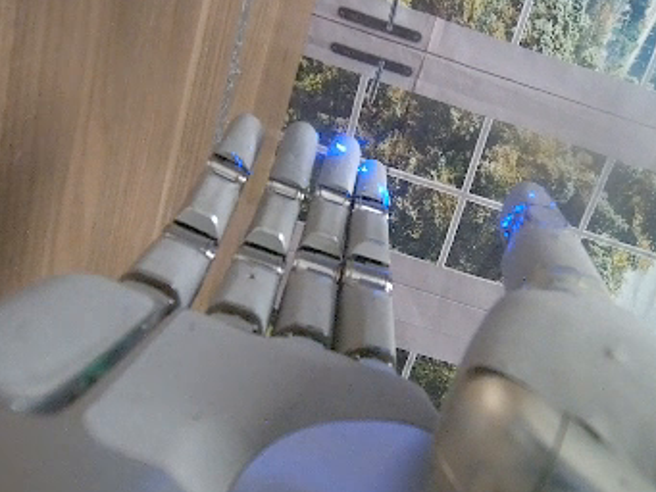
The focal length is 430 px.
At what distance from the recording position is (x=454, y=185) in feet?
2.127

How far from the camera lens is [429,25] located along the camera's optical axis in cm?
59.7

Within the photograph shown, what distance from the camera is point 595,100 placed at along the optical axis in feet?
1.928

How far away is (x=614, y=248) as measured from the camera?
25.10 inches

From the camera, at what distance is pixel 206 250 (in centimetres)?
11.7

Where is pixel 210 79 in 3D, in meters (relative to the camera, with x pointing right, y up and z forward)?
(-0.094, 0.127, 0.363)

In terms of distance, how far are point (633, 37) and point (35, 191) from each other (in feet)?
2.320

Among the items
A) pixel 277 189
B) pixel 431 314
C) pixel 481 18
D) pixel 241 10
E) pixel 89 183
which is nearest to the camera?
pixel 277 189

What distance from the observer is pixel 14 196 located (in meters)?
0.210

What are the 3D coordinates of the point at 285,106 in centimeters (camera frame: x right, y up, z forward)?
(-5.8, 19.0, 63.6)

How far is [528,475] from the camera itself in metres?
0.051

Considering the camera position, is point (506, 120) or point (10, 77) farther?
point (506, 120)

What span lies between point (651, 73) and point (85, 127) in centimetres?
69.5

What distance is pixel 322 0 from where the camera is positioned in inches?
24.00

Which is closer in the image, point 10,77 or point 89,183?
point 10,77

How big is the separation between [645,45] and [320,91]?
0.466 metres

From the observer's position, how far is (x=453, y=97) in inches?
24.25

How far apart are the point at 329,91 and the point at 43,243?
47.7 cm

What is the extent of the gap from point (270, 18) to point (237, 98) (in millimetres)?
91

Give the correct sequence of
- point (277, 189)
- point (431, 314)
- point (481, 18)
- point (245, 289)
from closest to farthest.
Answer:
point (245, 289) → point (277, 189) → point (481, 18) → point (431, 314)

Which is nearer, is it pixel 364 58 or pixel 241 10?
pixel 241 10

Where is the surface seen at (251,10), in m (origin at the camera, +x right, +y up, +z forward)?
(-0.068, 0.199, 0.398)

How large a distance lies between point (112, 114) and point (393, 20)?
46.7 cm
